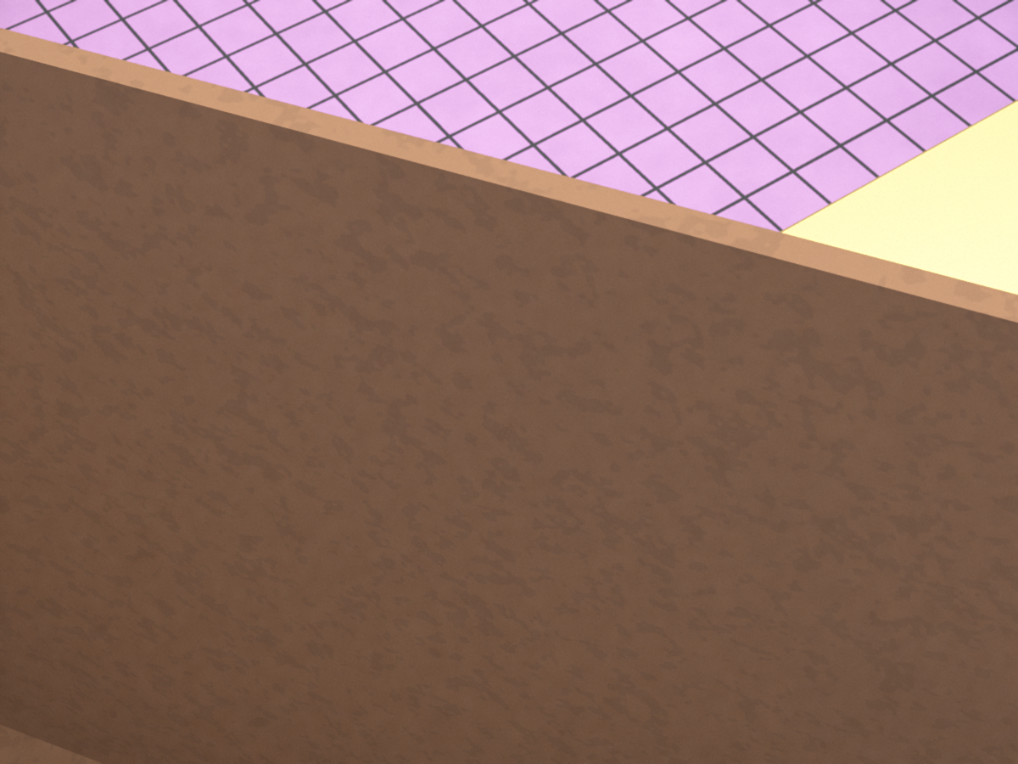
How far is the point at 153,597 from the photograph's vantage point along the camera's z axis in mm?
337

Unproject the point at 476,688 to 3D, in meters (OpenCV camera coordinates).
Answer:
(-0.006, 0.052, 0.314)

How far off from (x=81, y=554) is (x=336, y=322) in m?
0.11

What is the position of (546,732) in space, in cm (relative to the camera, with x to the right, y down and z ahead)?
(0.6, 6.0, 31.6)

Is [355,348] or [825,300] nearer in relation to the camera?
[825,300]

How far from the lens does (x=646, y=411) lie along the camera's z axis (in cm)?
23.8

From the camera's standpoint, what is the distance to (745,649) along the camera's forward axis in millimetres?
271

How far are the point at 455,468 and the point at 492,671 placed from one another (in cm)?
5.5

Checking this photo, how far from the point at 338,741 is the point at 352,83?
1.32 meters

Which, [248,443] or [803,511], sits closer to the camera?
[803,511]

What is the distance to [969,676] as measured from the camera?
25.3 centimetres

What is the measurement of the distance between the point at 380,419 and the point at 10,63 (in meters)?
0.07

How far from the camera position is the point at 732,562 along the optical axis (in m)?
0.26

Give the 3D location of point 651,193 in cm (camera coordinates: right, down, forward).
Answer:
(11.8, -15.6, 152.3)

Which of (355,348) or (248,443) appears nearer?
(355,348)

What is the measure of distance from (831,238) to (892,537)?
0.927ft

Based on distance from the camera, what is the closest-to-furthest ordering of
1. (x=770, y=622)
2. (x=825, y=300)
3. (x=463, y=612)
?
(x=825, y=300) < (x=770, y=622) < (x=463, y=612)

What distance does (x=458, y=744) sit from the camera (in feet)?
1.09

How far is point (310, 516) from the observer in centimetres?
29.2

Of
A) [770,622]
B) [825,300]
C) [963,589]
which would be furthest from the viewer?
[770,622]

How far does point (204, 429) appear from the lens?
0.28 m

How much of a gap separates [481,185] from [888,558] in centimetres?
7.4

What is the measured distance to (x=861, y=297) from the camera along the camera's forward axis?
20.6 centimetres
